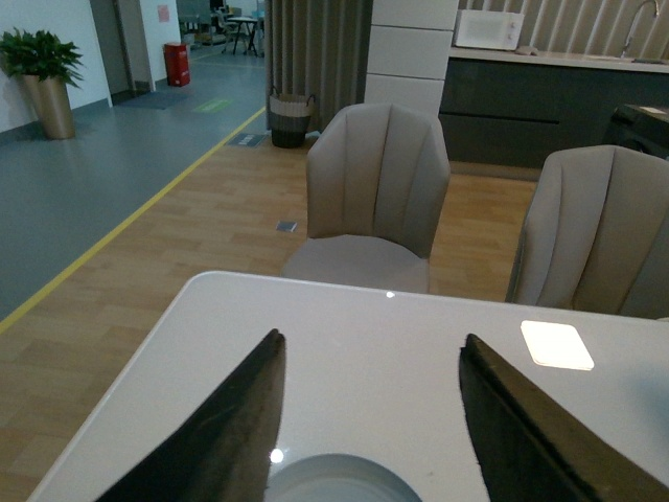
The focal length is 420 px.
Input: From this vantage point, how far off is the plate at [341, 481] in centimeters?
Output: About 44.4cm
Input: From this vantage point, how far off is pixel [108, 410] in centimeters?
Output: About 52.4cm
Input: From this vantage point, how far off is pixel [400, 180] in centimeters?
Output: About 122.7cm
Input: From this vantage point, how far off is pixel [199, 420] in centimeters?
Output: About 6.8cm
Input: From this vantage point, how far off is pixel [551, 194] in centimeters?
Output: About 99.2cm
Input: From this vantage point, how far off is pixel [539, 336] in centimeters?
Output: About 68.4cm
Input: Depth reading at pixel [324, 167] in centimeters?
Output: About 122.6cm
